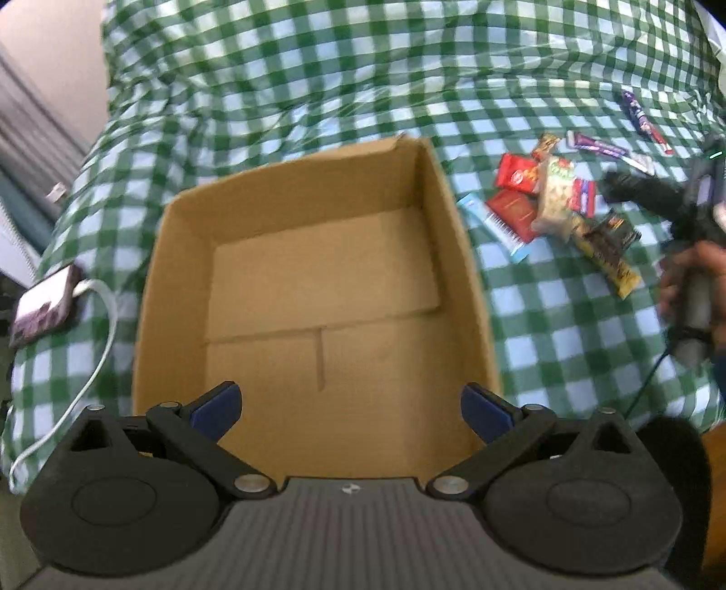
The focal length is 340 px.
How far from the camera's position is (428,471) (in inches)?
10.20

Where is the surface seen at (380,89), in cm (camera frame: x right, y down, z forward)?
(4.5, -35.7, 48.2)

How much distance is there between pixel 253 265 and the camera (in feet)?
1.268

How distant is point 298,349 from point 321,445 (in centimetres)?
9.9

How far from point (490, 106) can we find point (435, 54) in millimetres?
127

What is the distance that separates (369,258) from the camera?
36.2cm

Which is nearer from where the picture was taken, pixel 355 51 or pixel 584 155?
pixel 584 155

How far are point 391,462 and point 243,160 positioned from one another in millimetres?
504

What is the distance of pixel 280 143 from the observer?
512 mm

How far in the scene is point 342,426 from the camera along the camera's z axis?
0.971 feet

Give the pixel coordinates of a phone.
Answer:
[43, 301]

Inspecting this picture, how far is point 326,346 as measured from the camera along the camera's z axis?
331mm

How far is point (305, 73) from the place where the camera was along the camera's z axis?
0.470 m

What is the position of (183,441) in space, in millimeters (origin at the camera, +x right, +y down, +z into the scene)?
(-42, 34, 72)

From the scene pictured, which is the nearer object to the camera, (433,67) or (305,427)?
(305,427)

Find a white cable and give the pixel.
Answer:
(113,317)

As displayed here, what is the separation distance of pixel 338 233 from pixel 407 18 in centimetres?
38.6

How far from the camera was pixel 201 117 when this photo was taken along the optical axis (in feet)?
1.511

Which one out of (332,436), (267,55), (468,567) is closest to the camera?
(468,567)
